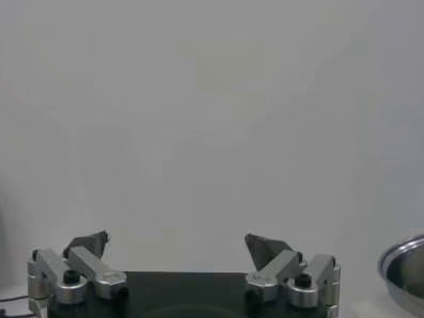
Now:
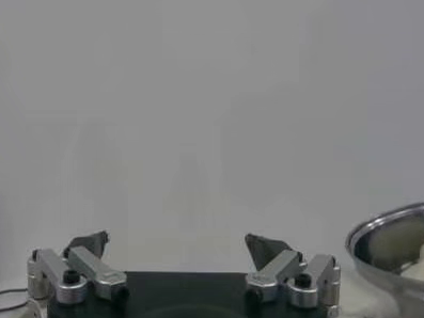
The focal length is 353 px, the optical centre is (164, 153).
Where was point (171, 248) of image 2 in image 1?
[190, 260]
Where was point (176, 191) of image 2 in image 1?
[198, 203]
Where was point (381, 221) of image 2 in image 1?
[415, 244]
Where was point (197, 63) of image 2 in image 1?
[223, 75]
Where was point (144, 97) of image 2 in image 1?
[169, 107]
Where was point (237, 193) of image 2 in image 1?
[260, 208]
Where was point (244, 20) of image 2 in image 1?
[272, 33]
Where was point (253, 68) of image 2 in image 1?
[280, 82]
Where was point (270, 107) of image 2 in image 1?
[297, 121]
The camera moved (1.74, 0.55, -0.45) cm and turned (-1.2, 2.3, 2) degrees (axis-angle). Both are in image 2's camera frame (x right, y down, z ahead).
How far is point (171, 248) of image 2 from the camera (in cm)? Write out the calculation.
In image 1: (190, 260)
Lens distortion: small
With the camera's turn undone = (190, 260) rotated by (1.2, -2.3, -2) degrees = (179, 251)
Parallax in x = 179 - 171 = 8 px, too small to triangulate
Estimated depth ≈ 68.4 cm
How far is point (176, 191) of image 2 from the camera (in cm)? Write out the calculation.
In image 1: (198, 203)
Lens distortion: small
With the camera's turn undone = (198, 203) rotated by (1.2, -2.3, -2) degrees = (185, 194)
Parallax in x = 185 - 176 = 9 px, too small to triangulate
Estimated depth ≈ 68.2 cm
